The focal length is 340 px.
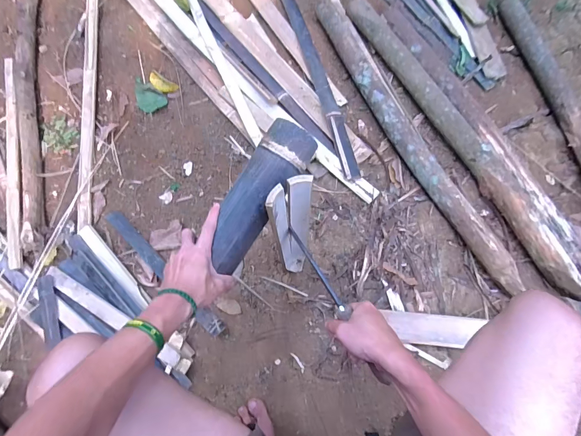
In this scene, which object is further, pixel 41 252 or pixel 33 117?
pixel 33 117

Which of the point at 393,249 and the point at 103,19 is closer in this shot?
the point at 393,249

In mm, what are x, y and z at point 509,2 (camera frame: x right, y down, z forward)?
(658, -648, 1016)

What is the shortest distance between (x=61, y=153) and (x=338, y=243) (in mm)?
776

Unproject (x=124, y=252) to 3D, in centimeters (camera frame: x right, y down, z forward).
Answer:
(-41.4, 8.7, 84.6)

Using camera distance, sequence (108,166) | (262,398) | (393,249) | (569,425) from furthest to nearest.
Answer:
1. (108,166)
2. (393,249)
3. (262,398)
4. (569,425)

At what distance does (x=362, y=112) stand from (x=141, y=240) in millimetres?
688

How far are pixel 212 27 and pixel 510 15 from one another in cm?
89.7

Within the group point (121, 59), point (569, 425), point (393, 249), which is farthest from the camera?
point (121, 59)

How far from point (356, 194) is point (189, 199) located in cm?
43.6

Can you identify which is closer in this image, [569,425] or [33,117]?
[569,425]

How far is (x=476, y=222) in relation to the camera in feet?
2.546

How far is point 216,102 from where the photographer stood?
954 mm

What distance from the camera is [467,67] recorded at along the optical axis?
3.244 feet

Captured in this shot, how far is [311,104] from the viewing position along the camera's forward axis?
954 mm

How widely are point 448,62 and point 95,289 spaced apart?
113.9 centimetres

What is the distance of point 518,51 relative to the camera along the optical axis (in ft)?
3.308

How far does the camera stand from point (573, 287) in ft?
2.451

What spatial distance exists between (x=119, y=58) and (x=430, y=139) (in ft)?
3.077

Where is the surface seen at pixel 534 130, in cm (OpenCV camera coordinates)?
(66.9, -23.8, 92.6)

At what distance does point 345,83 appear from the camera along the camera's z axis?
3.311 ft

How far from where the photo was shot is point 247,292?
807mm

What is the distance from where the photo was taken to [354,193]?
0.879 meters
